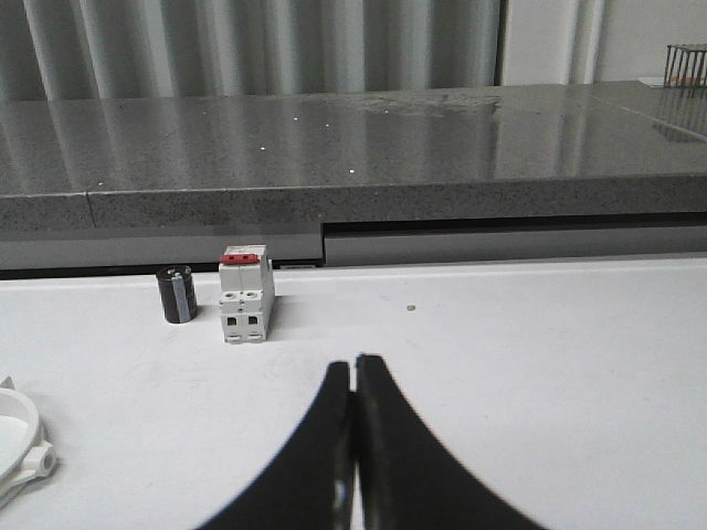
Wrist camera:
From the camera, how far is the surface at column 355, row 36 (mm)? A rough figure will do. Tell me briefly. 1025 mm.
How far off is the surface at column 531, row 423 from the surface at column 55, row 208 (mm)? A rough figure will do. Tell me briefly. Around 490 mm, point to point.
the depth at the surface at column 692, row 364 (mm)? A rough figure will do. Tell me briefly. The camera is 419 mm from the surface at column 692, row 364.
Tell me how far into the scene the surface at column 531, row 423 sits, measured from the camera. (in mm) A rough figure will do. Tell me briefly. 368 mm.
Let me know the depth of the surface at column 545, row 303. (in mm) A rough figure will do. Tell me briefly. The camera is 507 mm from the surface at column 545, row 303.
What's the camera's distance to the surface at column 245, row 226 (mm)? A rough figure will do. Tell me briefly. 569 mm or so.
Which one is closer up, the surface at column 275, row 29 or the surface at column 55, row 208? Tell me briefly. Should be the surface at column 55, row 208.
